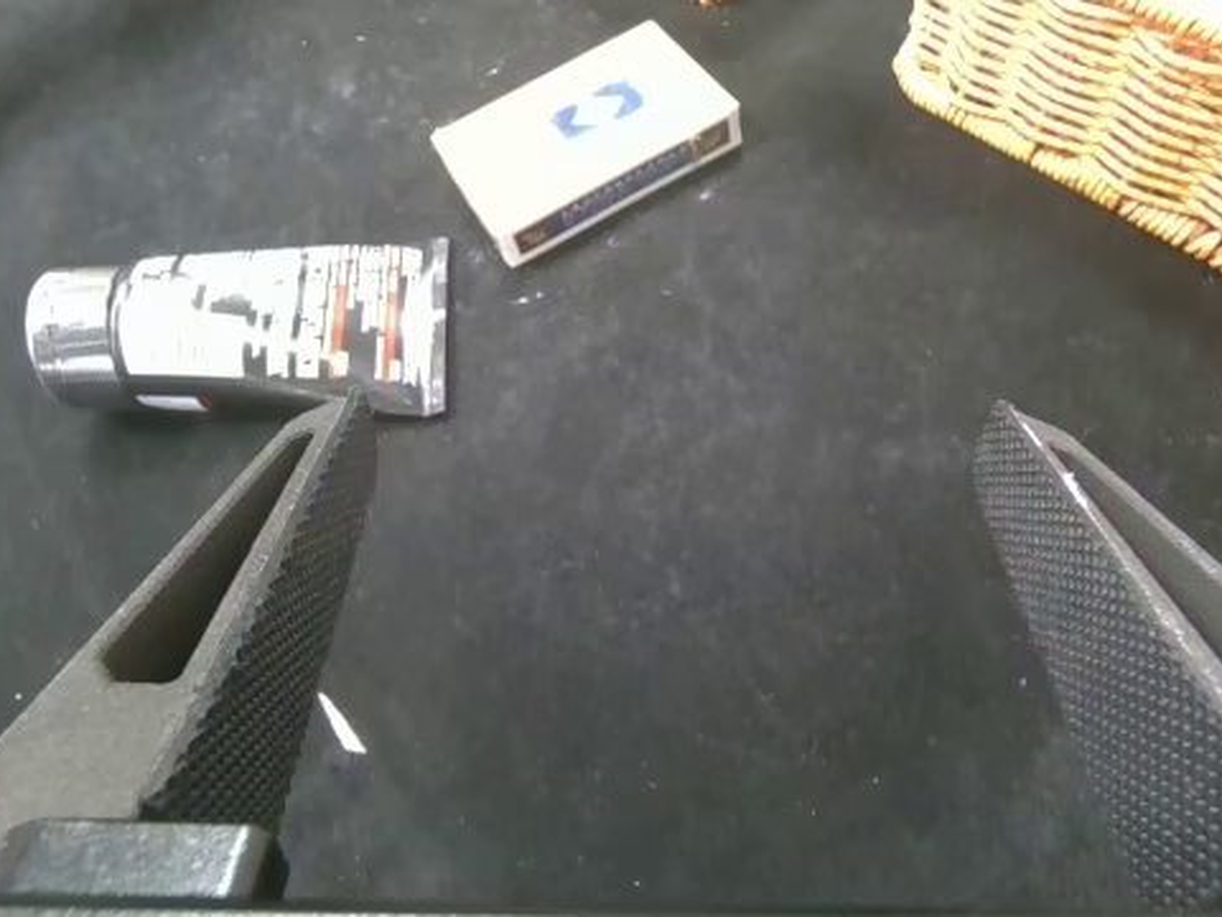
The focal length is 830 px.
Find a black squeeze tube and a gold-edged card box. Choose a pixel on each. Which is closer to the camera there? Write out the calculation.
Black squeeze tube: at (238, 332), depth ≈ 26.1 cm
Gold-edged card box: at (584, 141), depth ≈ 28.9 cm
Depths: 26.1 < 28.9
Closer to the camera: black squeeze tube
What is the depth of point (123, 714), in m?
0.073
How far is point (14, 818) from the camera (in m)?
0.064
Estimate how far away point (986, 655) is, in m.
0.206
